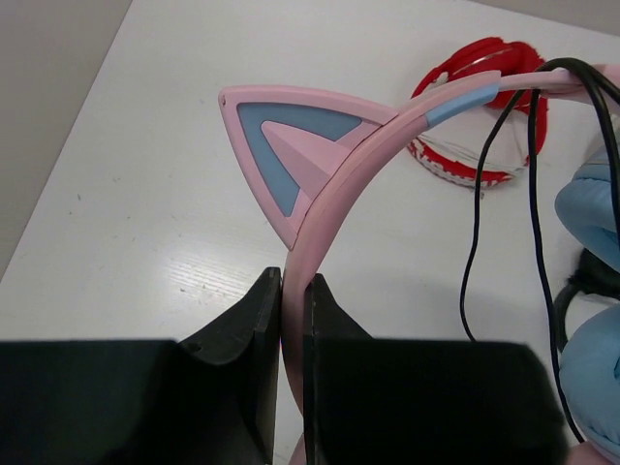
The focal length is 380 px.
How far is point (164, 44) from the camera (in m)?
0.54
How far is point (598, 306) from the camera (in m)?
0.47
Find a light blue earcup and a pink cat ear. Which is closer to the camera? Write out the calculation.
Light blue earcup: at (591, 356), depth ≈ 16.0 cm
Pink cat ear: at (292, 135), depth ≈ 11.1 cm
Comparison: 11.1 < 16.0
Closer to the camera: pink cat ear
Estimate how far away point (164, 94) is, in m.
0.52
